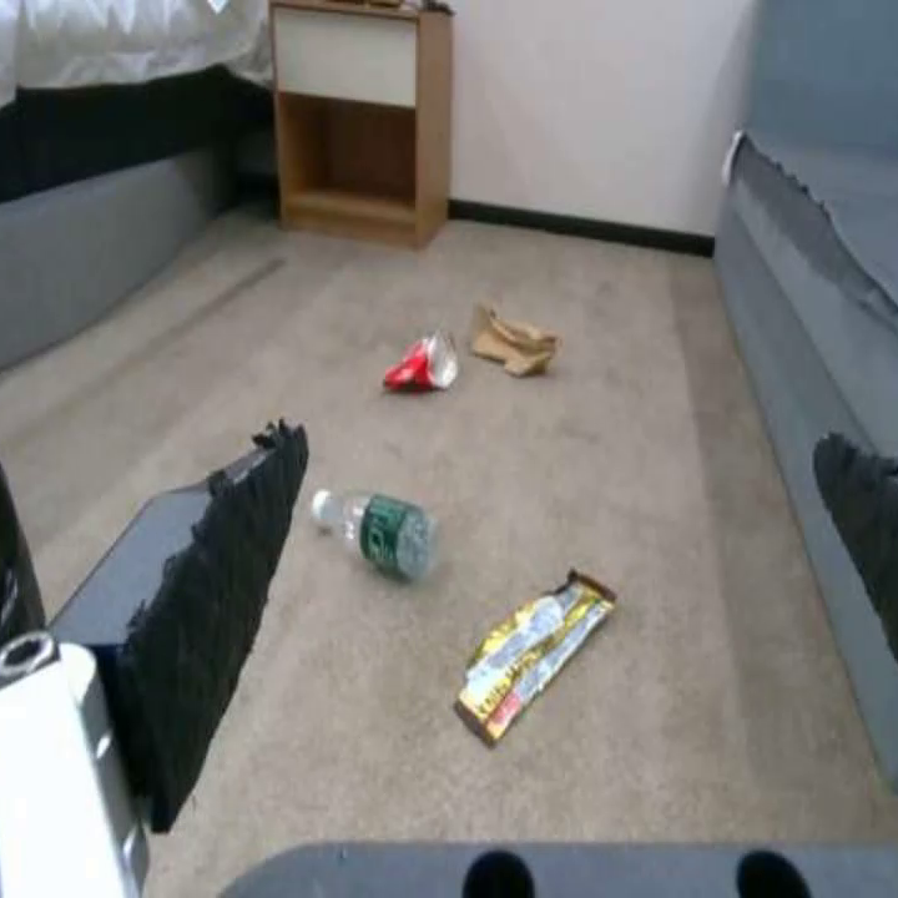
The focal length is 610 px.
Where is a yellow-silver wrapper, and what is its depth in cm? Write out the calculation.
Position in the image: (528, 650)
Endpoints: (464, 721), (590, 578)
Size in the image = √((590 - 464)² + (721 - 578)²) = 191 px
Real size ≈ 20.2 cm
Distance = focal length · real size / size in the image = 610 · 20.2 / 191 = 64.5 cm
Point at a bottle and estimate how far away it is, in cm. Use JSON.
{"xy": [391, 531], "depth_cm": 66.1}
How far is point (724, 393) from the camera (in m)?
1.13
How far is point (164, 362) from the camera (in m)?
1.04
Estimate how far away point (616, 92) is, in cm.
170.7
